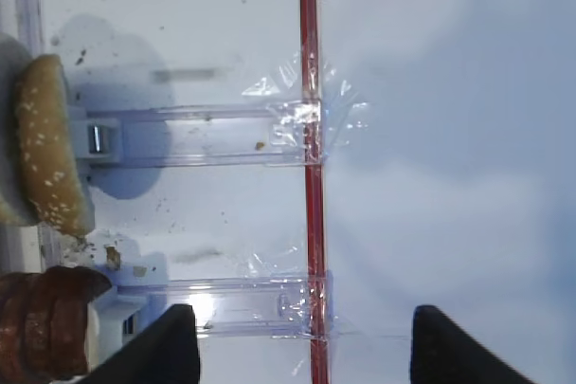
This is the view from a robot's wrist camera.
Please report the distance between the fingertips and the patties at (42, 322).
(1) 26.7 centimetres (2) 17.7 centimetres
2
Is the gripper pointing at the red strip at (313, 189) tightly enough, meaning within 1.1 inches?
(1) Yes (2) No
1
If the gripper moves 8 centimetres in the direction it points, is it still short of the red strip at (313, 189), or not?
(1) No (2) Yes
2
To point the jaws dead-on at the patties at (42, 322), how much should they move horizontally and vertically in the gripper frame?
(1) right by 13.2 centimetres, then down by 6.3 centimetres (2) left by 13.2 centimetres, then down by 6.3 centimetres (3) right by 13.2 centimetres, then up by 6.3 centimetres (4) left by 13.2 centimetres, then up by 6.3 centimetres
2
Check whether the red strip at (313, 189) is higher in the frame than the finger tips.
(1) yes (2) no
1
